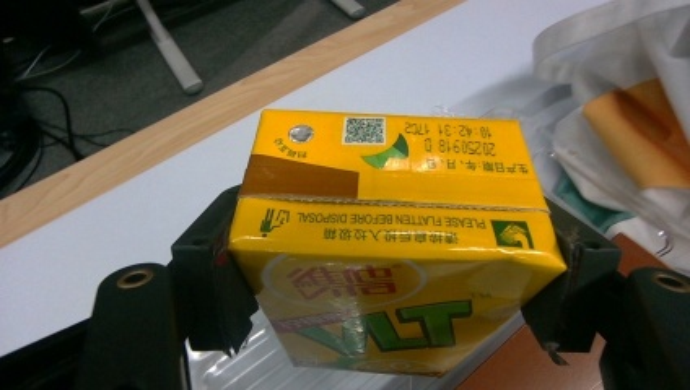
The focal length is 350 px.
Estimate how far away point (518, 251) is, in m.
0.070
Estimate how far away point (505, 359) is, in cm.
16.4
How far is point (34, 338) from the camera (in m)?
0.247
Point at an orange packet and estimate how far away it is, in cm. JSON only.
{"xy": [635, 129], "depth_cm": 23.2}
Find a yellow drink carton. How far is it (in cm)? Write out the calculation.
Position in the image: (391, 244)
Opposite edges: (229, 236), (560, 252)
Apparent span = √((560 − 229)² + (252 − 236)²) = 331 px
Actual span ≈ 6.7 cm
Depth = focal length × actual span ÷ apparent span = 350 × 6.7 ÷ 331 = 7.1 cm
